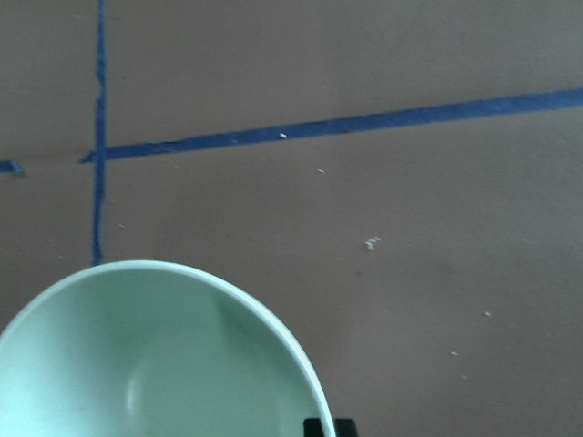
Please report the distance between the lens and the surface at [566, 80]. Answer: 23.2 cm.
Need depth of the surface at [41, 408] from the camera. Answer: 17.8 cm.
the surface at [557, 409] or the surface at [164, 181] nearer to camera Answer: The surface at [557, 409].
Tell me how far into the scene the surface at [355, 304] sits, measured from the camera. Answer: 25.6 cm.
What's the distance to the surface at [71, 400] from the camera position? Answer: 18.4 cm.
